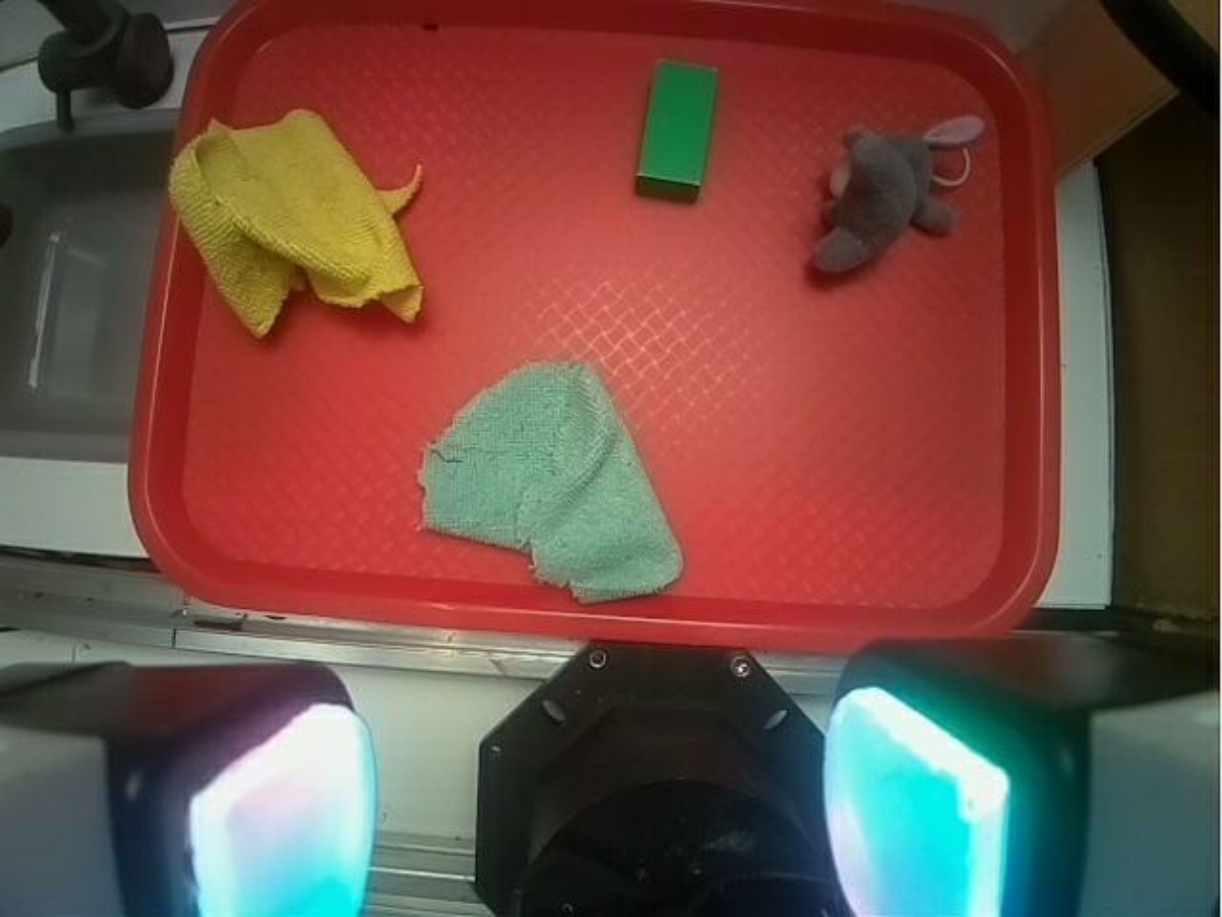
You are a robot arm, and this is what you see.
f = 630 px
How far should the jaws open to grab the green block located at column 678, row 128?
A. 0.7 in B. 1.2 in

B.

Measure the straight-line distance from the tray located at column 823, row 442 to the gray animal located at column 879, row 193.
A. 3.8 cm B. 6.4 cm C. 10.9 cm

C.

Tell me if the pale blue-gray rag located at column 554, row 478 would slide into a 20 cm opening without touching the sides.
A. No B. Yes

B.

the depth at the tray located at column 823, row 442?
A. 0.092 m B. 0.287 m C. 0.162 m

B.

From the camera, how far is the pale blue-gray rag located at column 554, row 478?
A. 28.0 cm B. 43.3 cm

A.

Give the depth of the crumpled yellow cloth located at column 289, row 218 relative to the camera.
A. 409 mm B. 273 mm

B.

